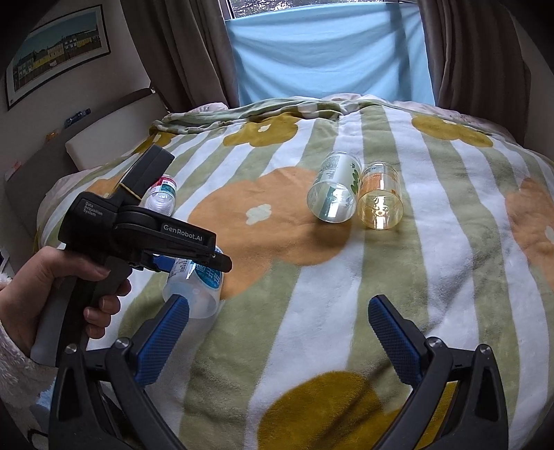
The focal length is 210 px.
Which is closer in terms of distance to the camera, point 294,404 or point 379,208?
point 294,404

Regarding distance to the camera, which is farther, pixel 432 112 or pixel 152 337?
pixel 432 112

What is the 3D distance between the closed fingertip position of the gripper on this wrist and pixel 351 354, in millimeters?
86

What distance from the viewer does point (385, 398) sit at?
110mm

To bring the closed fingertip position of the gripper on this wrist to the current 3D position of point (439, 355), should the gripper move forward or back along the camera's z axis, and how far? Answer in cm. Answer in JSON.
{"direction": "back", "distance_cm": 7.5}

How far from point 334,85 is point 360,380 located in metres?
1.168

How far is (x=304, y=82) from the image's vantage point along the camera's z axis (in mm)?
891

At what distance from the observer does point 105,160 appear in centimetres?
75.2

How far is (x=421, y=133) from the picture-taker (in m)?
0.366

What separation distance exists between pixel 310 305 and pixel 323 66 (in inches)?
44.41

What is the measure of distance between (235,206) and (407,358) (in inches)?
13.20

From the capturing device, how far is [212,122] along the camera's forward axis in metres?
0.755

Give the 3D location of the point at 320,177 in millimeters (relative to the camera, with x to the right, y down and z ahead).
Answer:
(53, -72, 252)

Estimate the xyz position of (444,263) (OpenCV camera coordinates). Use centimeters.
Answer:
(18.5, 3.1, 18.0)

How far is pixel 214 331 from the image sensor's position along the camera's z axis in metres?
0.198

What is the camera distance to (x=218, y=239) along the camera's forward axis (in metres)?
0.305

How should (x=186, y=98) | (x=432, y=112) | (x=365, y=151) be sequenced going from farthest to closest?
(x=186, y=98), (x=432, y=112), (x=365, y=151)

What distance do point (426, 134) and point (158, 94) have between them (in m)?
1.370

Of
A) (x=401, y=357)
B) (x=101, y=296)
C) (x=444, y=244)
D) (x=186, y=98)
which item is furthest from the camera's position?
(x=186, y=98)

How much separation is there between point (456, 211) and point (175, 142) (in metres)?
0.879

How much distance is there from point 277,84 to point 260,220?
1000mm

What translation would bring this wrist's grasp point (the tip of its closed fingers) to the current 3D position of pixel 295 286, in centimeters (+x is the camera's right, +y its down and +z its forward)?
(1.8, 1.6, 9.0)

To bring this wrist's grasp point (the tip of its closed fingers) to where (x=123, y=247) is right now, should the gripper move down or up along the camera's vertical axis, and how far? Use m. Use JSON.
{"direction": "up", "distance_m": 0.030}

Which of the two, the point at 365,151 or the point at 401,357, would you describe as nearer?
the point at 401,357

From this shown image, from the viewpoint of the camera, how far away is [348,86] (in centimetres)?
84.4

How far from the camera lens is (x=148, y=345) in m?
0.067

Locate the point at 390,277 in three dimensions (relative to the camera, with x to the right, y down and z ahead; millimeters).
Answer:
(115, 42, 192)
